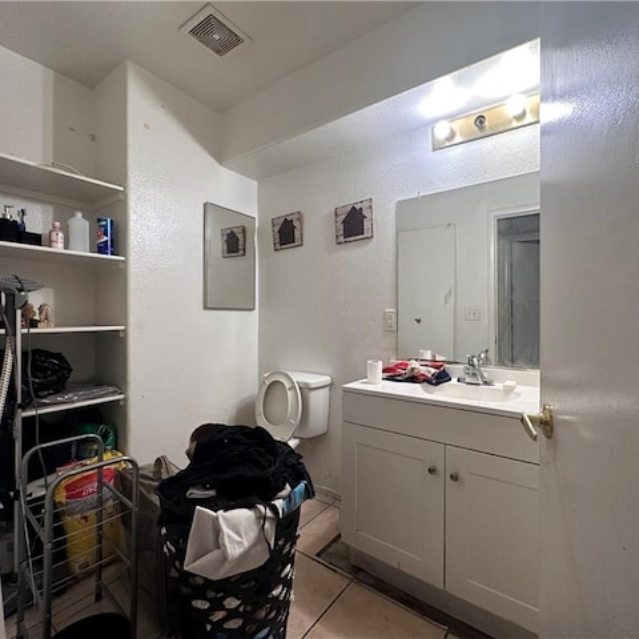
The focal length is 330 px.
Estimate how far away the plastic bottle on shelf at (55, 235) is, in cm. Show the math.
Edge pixels: (56, 221), (56, 249)
Physical size ≈ 13.7 cm
Size in pixels = 249 - 221 = 28 px
Distance = focal length × physical size / size in pixels = 330 × 13.7 / 28 = 161.5 cm
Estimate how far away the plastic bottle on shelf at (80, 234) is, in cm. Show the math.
Edge pixels: (78, 211), (78, 252)
Physical size ≈ 21.0 cm
Size in pixels = 252 - 211 = 41 px
Distance = focal length × physical size / size in pixels = 330 × 21.0 / 41 = 169.0 cm
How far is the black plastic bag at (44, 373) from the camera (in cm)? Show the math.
Edge pixels: (31, 349), (31, 403)
Physical size ≈ 24.8 cm
Size in pixels = 403 - 349 = 54 px
Distance = focal length × physical size / size in pixels = 330 × 24.8 / 54 = 151.6 cm
